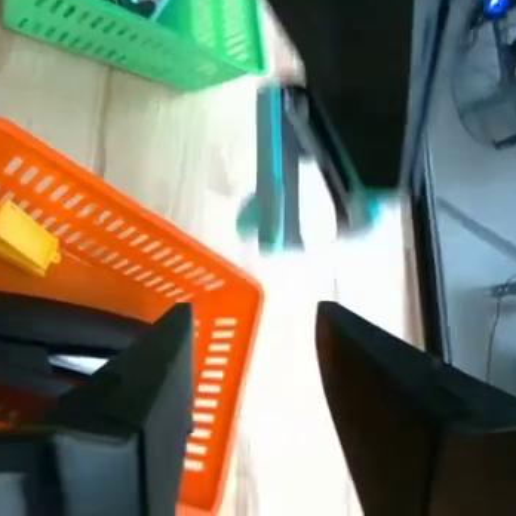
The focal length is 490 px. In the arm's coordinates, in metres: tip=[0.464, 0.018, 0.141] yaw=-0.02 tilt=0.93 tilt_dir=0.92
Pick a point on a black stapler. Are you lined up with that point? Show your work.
Black stapler: pixel (2, 346)
Spot straight below the gripper: (68, 369)
Offset right in the picture ~ -0.027 m
Offset up in the picture ~ 0.006 m
Picture right, in the arm's axes = (cos(yaw), sin(yaw)) = (cos(-0.02), sin(-0.02)) = (1.000, -0.020)
Picture up, in the arm's axes = (-sin(yaw), cos(yaw)) = (0.020, 1.000)
Move = offset right * picture right + offset up * picture up = -0.027 * (1.000, -0.020) + 0.006 * (0.020, 1.000) = (-0.027, 0.007) m
Goal = tip + move = (0.464, 0.018) + (-0.027, 0.007) = (0.437, 0.025) m
Distance to move = sqrt((-0.027)**2 + 0.007**2) = 0.028 m
Lined up (within 0.02 m)? 0.028 >= 0.02, so no
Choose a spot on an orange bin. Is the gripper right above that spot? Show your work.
Orange bin: pixel (194, 280)
Spot straight below the gripper: (68, 369)
Offset right in the picture ~ 0.062 m
Offset up in the picture ~ 0.048 m
Picture right, in the arm's axes = (cos(yaw), sin(yaw)) = (cos(-0.02), sin(-0.02)) = (1.000, -0.020)
Picture up, in the arm's axes = (-sin(yaw), cos(yaw)) = (0.020, 1.000)
Move = offset right * picture right + offset up * picture up = 0.062 * (1.000, -0.020) + 0.048 * (0.020, 1.000) = (0.063, 0.047) m
Goal = tip + move = (0.464, 0.018) + (0.063, 0.047) = (0.527, 0.065) m
Distance to move = sqrt(0.063**2 + 0.047**2) = 0.079 m
Lined up (within 0.02 m)? 0.079 >= 0.02, so no
